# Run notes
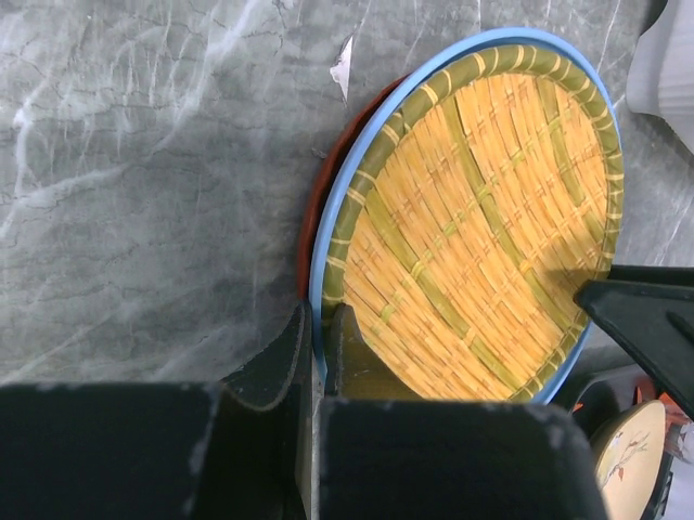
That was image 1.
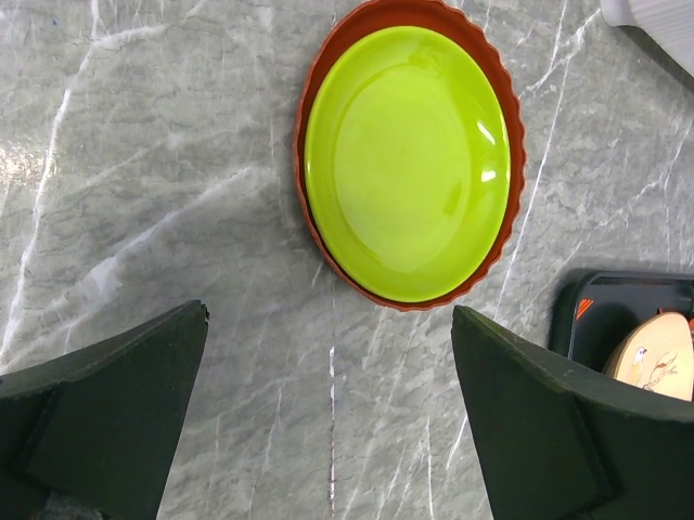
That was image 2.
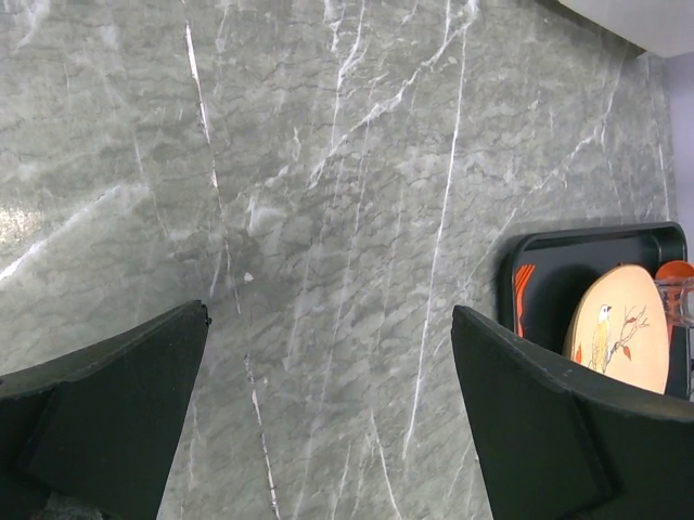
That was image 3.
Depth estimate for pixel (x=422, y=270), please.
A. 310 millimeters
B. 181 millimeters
A. 310 millimeters
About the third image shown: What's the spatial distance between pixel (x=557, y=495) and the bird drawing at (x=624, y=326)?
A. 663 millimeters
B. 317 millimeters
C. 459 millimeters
C. 459 millimeters
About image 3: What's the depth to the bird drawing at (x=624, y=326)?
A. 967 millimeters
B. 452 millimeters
B. 452 millimeters
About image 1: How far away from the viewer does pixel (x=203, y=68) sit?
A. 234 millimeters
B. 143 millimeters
B. 143 millimeters
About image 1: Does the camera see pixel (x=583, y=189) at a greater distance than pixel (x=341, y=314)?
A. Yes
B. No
A. Yes
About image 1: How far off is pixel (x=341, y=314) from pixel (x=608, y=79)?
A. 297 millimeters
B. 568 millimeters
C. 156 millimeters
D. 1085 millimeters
A. 297 millimeters
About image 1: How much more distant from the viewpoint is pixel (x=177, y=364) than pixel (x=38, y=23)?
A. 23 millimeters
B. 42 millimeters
B. 42 millimeters
